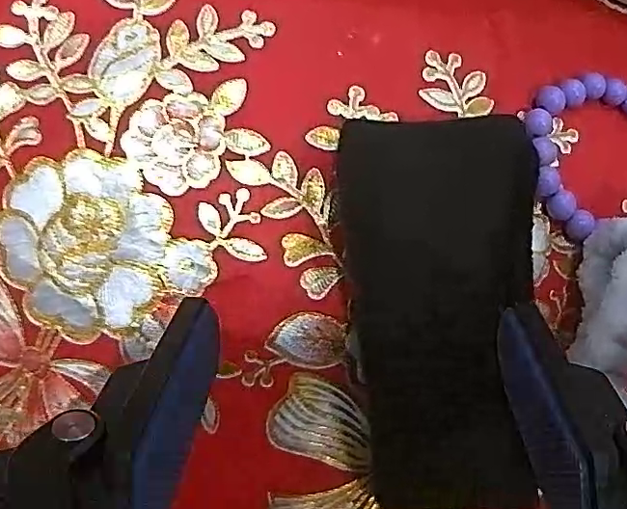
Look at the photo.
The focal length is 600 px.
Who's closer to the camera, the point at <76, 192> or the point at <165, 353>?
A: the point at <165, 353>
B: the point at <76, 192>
A
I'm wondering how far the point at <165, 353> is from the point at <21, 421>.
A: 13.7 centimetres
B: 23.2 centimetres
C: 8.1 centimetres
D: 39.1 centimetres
C
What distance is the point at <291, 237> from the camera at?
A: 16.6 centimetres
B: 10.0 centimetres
A
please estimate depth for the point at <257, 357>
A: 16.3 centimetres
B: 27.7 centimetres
A
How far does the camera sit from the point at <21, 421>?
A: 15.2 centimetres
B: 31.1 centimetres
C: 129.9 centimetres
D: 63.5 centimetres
A
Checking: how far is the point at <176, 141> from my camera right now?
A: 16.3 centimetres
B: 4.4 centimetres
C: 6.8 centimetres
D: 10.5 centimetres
A
